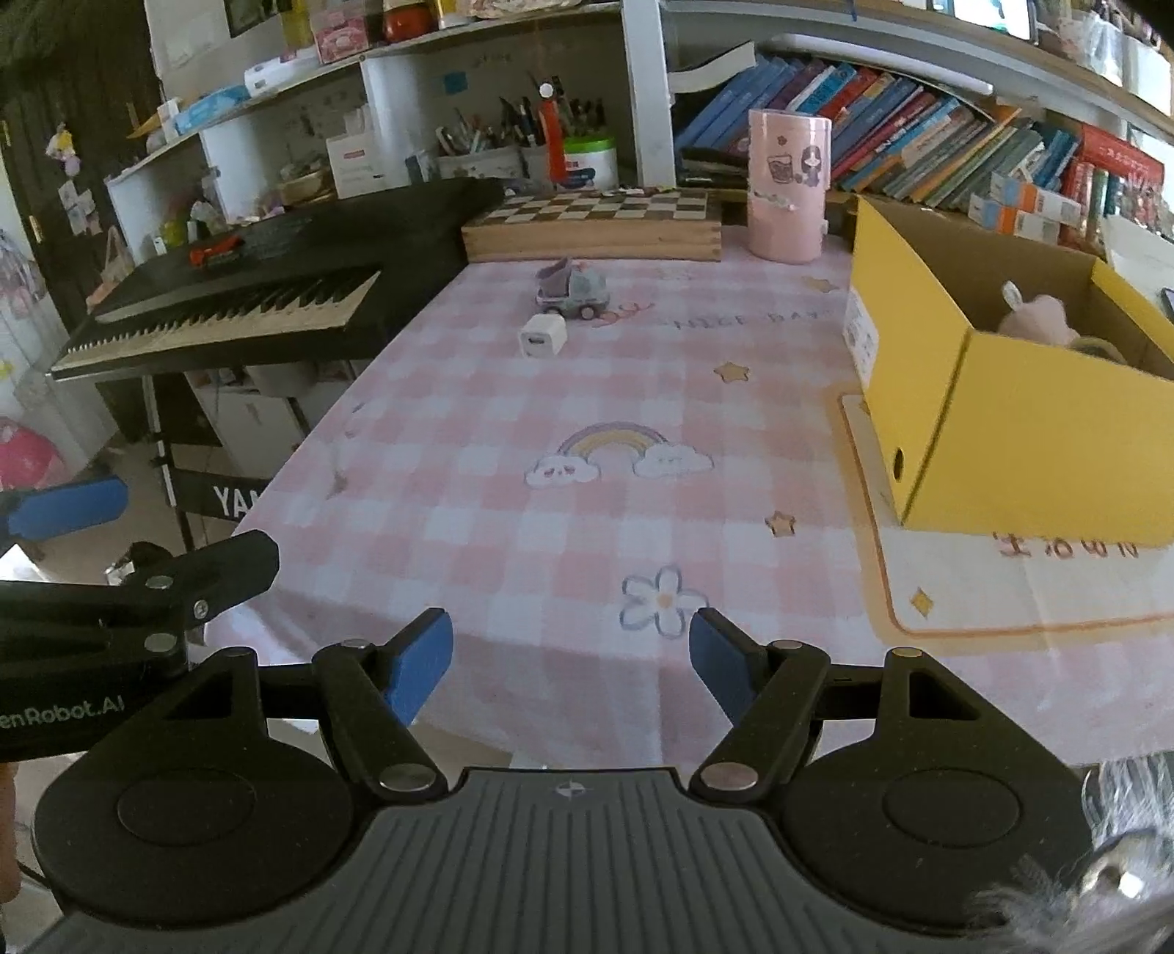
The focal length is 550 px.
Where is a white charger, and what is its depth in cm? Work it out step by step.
Pixel: (544, 336)
Endpoints: (519, 335), (567, 335)
Size in the image = 567 - 519 = 48 px
Physical size ~ 3.7 cm
Distance = focal length * physical size / size in the image = 550 * 3.7 / 48 = 42.4 cm
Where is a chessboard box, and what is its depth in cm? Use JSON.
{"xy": [569, 223], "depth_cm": 53.4}
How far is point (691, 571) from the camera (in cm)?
25.3
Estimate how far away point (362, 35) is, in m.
0.57
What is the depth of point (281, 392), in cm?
109.7
